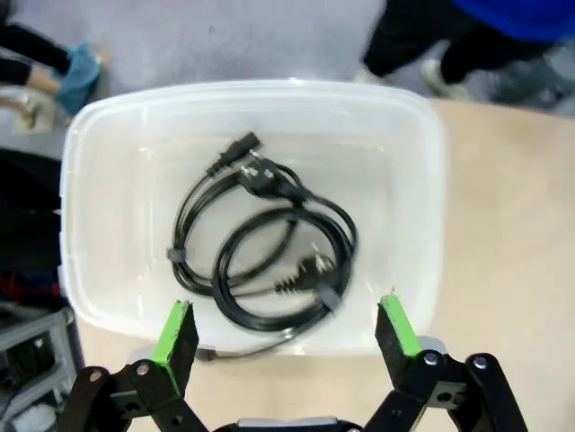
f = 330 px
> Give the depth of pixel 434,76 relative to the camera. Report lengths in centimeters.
106.5 centimeters
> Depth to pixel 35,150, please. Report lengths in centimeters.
137.7 centimeters
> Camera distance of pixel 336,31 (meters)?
1.206 meters
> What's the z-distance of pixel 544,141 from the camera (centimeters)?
31.8 centimeters
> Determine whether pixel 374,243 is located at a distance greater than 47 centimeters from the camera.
nope
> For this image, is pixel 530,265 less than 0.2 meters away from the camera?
nope
